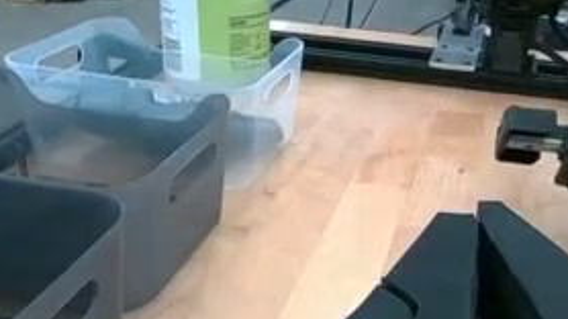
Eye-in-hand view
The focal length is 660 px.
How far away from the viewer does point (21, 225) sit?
~36.4 cm.

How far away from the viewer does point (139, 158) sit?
~51.2 cm.

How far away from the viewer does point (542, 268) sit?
~7.7 cm.

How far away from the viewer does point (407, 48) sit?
~75.1 cm.

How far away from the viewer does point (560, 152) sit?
~40.1 cm.

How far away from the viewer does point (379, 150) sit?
~56.1 cm.

